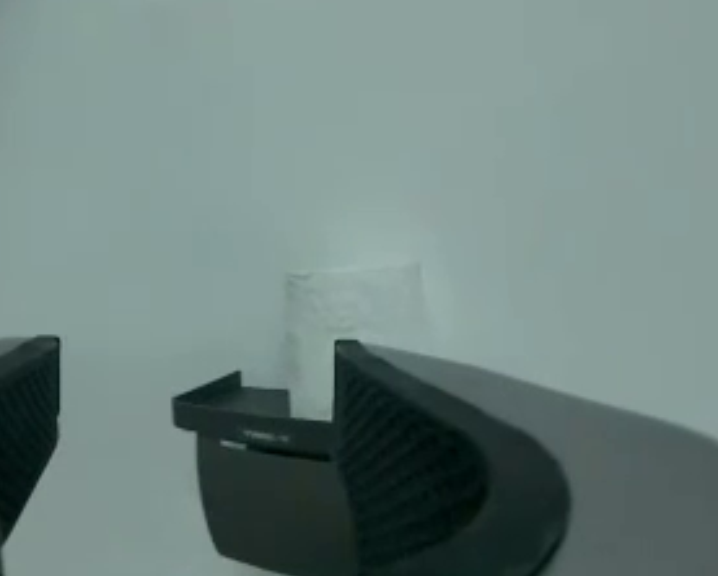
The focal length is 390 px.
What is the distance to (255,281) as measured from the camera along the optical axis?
35.3 centimetres

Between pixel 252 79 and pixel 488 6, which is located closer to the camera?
pixel 488 6

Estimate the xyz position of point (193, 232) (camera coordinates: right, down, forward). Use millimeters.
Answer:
(-160, -49, 366)

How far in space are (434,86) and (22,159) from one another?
621mm

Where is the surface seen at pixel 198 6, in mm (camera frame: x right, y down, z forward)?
(-163, -315, 340)

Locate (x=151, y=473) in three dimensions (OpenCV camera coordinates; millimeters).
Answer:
(-207, 222, 408)

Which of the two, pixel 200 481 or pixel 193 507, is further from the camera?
pixel 193 507

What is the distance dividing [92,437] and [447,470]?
51.5cm

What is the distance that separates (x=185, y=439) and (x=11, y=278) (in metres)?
0.40

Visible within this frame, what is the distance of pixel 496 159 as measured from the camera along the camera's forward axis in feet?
0.96

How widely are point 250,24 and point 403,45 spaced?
0.533 feet

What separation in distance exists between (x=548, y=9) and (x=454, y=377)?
0.31 meters

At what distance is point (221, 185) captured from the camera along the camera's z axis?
1.159 feet

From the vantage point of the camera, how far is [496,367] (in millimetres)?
311

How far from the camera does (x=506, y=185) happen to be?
29.4 cm

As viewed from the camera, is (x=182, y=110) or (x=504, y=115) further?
(x=182, y=110)

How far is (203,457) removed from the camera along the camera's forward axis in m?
0.27

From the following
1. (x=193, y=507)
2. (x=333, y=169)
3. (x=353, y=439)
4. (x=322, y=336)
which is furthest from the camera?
(x=193, y=507)

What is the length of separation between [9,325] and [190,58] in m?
0.52

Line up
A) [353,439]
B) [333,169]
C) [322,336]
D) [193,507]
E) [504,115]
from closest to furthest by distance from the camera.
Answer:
[353,439]
[322,336]
[504,115]
[333,169]
[193,507]

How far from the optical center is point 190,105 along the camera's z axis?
35.5 cm

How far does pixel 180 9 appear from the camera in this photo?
34.6 centimetres

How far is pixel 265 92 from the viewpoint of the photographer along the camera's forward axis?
33.1 centimetres
